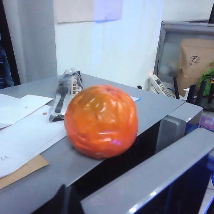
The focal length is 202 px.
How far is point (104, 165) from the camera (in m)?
0.23
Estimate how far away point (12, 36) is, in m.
0.67
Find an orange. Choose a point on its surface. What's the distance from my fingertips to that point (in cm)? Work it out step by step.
Where the fingertips would meet: pixel (67, 188), depth: about 9.5 cm
Orange: pixel (101, 121), depth: about 18.3 cm
Ahead = object depth - fingertip depth = 18.3 - 9.5 = 8.8 cm
Right of the fingertips: about 2.2 cm
Down from the fingertips: about -2.6 cm
Total distance = sqrt(ahead^2 + right^2 + down^2) = sqrt(8.8^2 + 2.2^2 + (-2.6)^2) = 9.4 cm
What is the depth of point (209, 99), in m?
0.80
